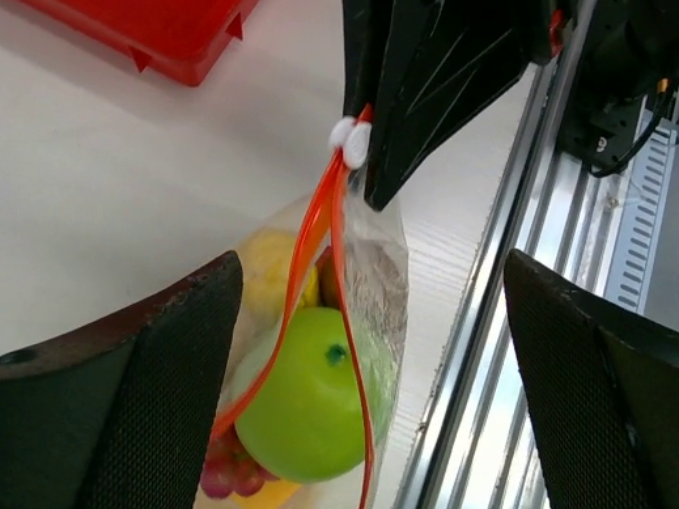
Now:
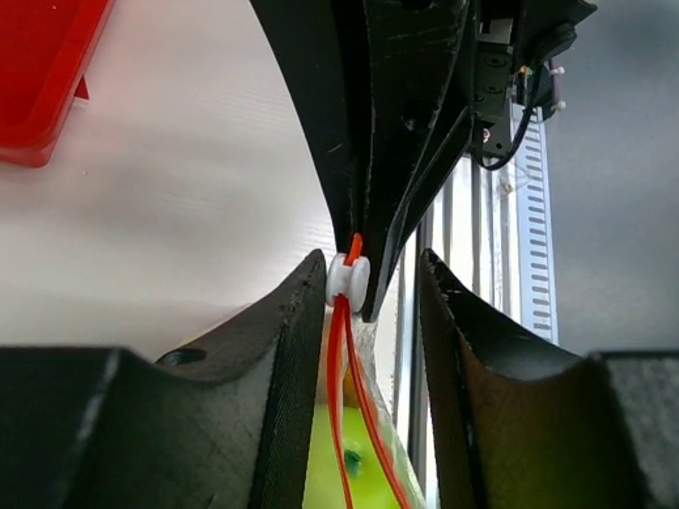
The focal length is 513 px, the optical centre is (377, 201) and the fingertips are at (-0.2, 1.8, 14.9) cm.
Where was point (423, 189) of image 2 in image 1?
[459, 104]
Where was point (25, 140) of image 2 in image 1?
[184, 53]
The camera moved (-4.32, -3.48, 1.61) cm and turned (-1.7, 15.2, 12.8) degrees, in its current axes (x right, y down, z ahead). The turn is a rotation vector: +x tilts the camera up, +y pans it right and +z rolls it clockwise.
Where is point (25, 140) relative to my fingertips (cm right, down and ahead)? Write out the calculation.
Match in image 1: (184, 53)
Lens distortion: small
Without the rotation = (184, 53) rotated by (1.7, -15.2, -12.8) degrees = (-32, 82)
Parallax in y = 82 - 140 = -58 px
Pixels from centre = 82 - 201 = -119 px
Depth = (focal length * move down - pixels from centre * move ahead) / parallax = (513 * (-3.48) - (-119) * 1.61) / (-58) = (-1785.24 - (-191.59)) / (-58) = -1593.65 / (-58) = 27.5 cm
Right of the camera ≈ -19.1 cm
Down from the camera ≈ -3.3 cm
Offset = (right, down, depth) - fingertips = (-19.1, -3.3, 27.5) - (-0.2, 1.8, 14.9) = (-18.9, -5.1, 12.6) cm
Between the fingers? no
